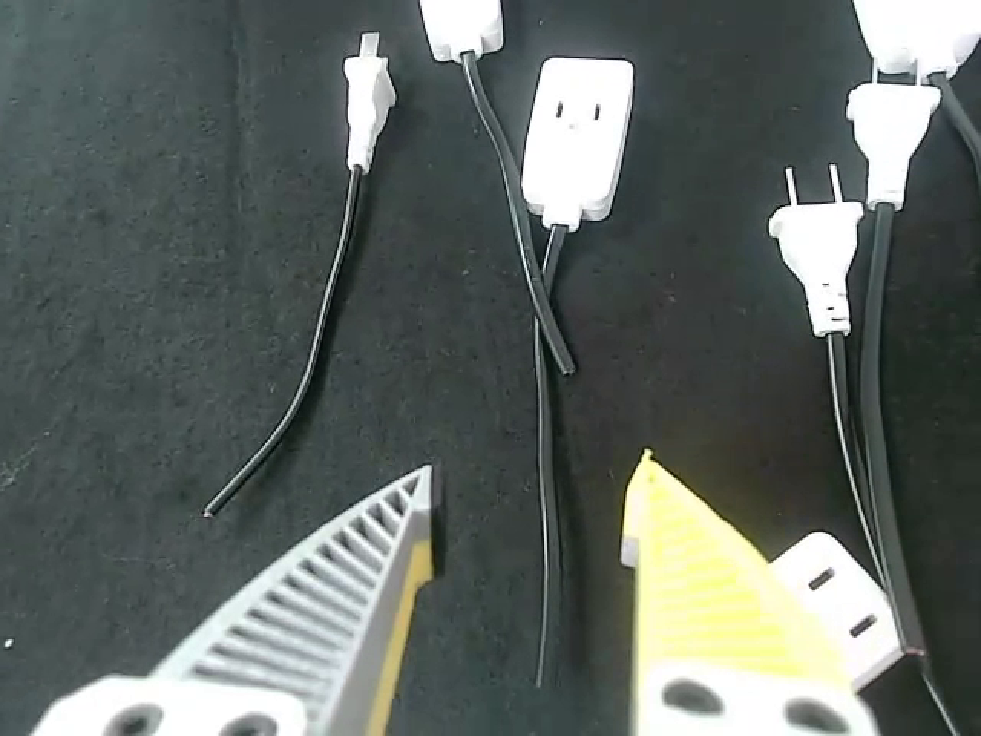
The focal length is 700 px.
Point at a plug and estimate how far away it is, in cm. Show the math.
Pixel: (584, 98)
Edges: (561, 224), (590, 59)
Size in the image = sqrt((590 - 561)**2 + (224 - 59)**2) = 168 px
Physical size ~ 5.4 cm
Distance from the camera = focal length * physical size / size in the image = 700 * 5.4 / 168 = 22.5 cm
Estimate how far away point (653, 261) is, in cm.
22.0
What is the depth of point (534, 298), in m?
0.215
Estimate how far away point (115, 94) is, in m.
0.286
